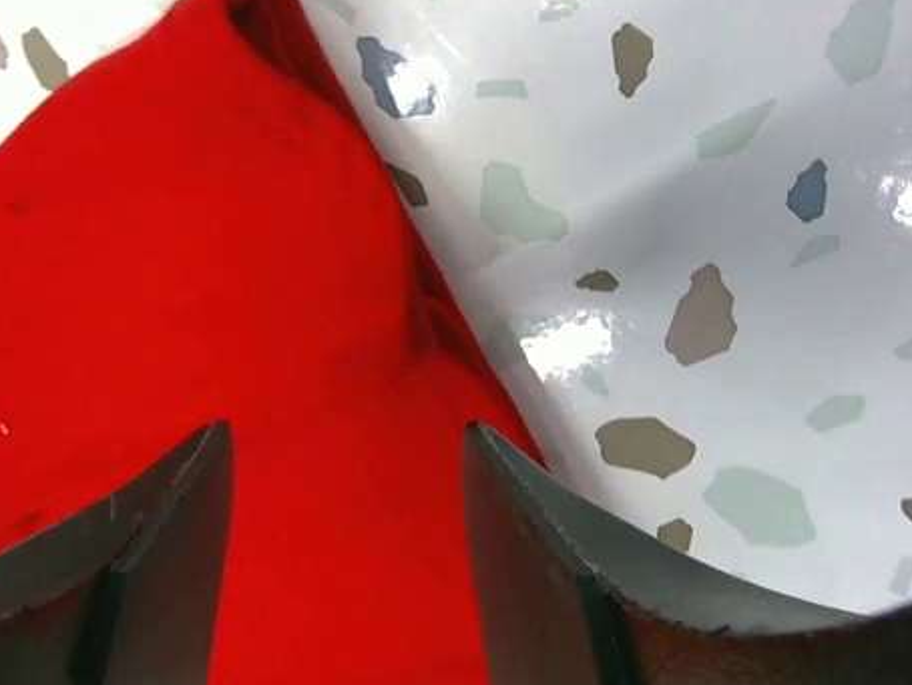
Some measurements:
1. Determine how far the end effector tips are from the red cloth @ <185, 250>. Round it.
3 inches
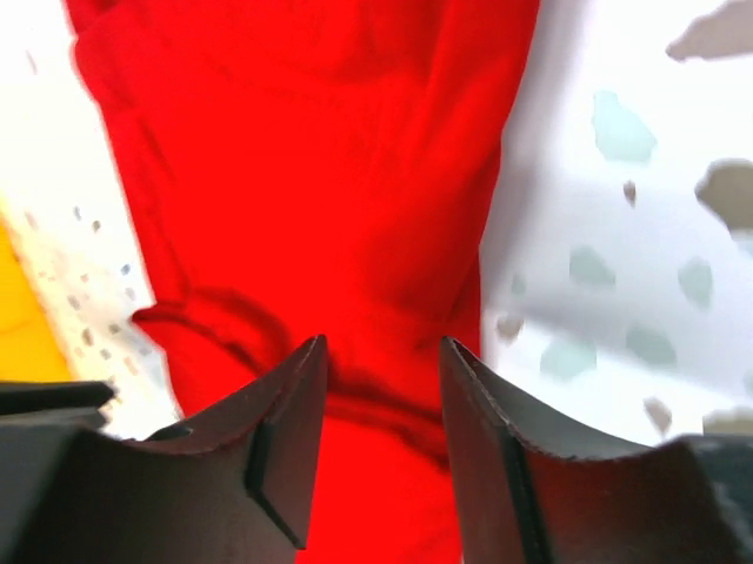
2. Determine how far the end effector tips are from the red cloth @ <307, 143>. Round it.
3 inches
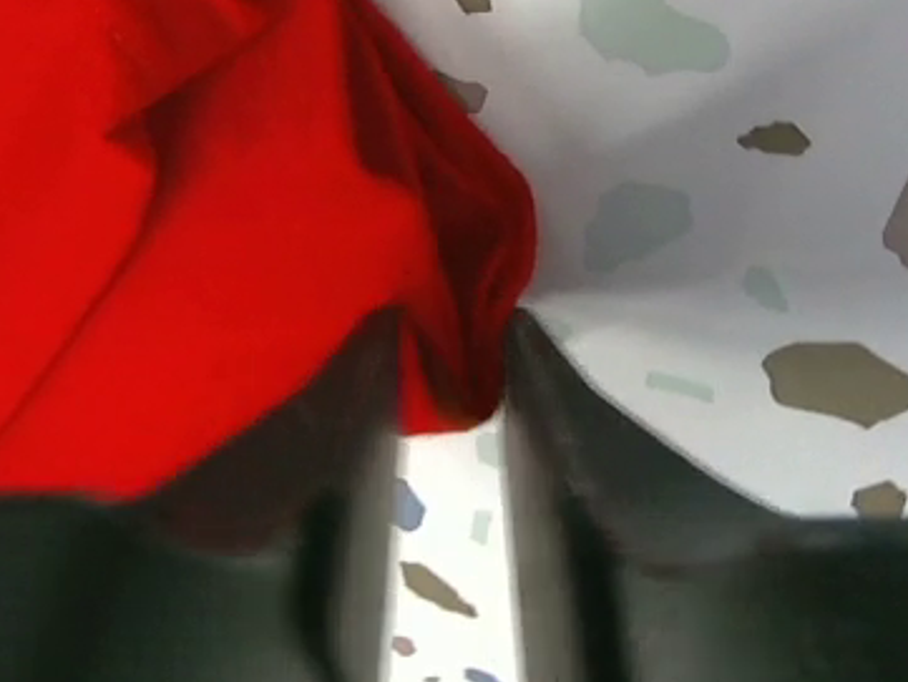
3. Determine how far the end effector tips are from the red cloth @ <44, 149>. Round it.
3 inches
